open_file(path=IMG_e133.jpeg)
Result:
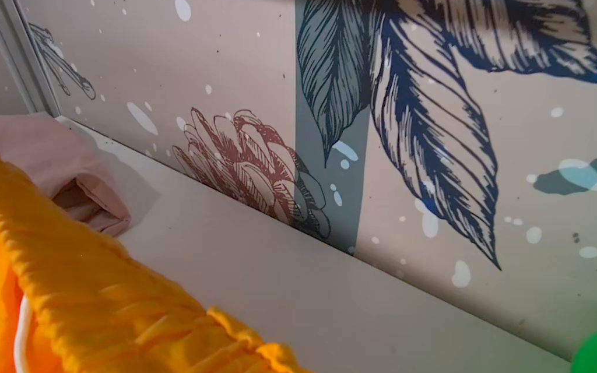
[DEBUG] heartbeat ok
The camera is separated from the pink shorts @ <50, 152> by 21.9 inches.
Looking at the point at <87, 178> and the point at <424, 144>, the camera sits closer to the point at <424, 144>.
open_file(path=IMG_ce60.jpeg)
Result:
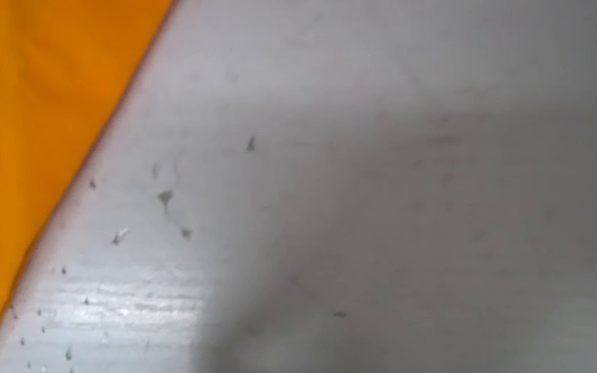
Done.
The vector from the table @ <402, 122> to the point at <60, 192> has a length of 3.3 inches.
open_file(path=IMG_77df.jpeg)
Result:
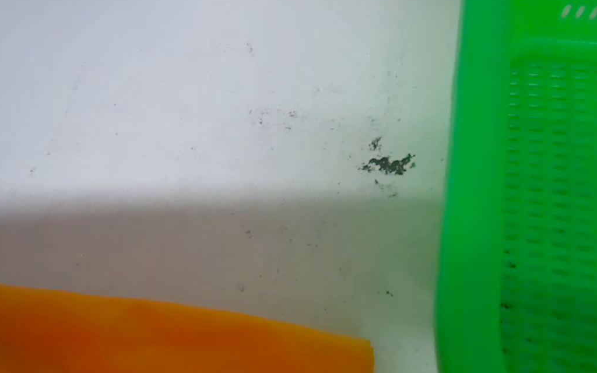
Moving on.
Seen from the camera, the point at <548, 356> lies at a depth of 6.9 inches.
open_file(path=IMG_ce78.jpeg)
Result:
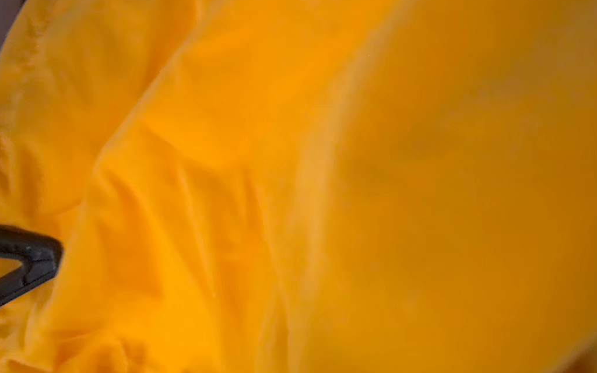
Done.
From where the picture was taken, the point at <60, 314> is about 6.4 inches away.
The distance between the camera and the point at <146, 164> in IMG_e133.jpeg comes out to 22.8 inches.
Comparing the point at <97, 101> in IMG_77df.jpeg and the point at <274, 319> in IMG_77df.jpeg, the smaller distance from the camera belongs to the point at <274, 319> in IMG_77df.jpeg.
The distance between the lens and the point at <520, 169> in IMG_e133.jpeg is 12.2 inches.
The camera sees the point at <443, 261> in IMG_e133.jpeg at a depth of 15.1 inches.
